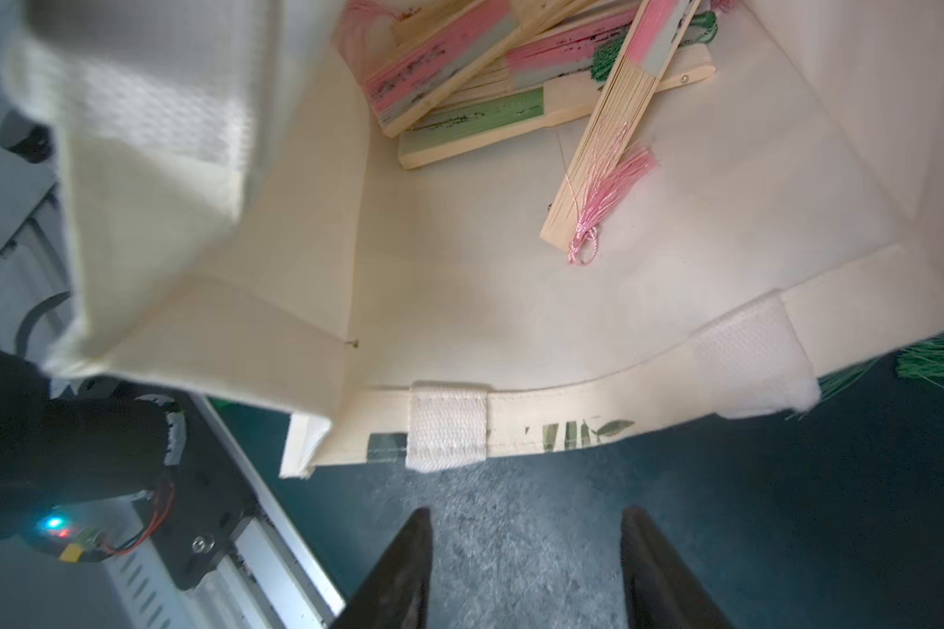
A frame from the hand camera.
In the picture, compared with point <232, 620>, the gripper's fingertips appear higher.
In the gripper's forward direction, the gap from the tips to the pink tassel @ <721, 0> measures 22.4 cm.
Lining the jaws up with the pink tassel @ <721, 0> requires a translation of 12.4 cm right and 14.1 cm up.
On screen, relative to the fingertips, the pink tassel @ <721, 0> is higher.
